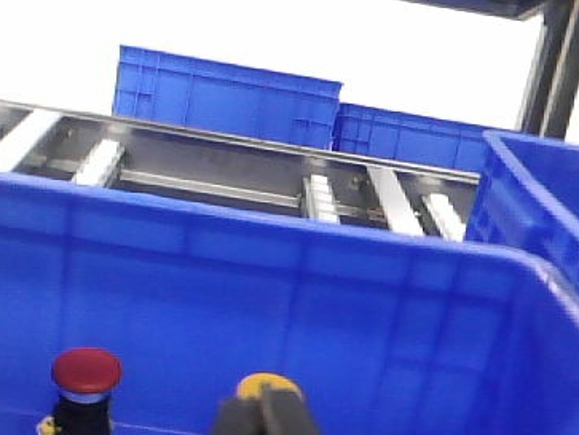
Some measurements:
Next, the distance between the surface at (225,238) and the surface at (47,223). Use a full sentence.
distance from the surface at (225,238) to the surface at (47,223) is roughly 10.4cm
Which lies at the greater depth: the surface at (431,195) or the surface at (225,238)? Use a full sentence.
As for the surface at (431,195) and the surface at (225,238), the farther away is the surface at (431,195).
Which has the lower depth value, the surface at (152,148) or the surface at (47,223)? Use a full sentence.
In the depth comparison of the surface at (152,148) and the surface at (47,223), the closer one is the surface at (47,223).
What's the straight distance from the surface at (367,332) over to the surface at (378,330)? Use a full sentence.
The real-world distance between the surface at (367,332) and the surface at (378,330) is approximately 0.7cm.
So is the surface at (174,133) further from the camera than 61cm, would you say?
yes
Tell me the distance between the surface at (152,148) and the surface at (174,133). Use a full sentence.
Taking depth into account, the surface at (152,148) and the surface at (174,133) are 4.1cm apart.
Checking: how far is the surface at (378,330) from my camera right now? Use a full sentence.
The depth of the surface at (378,330) is 48.1cm.
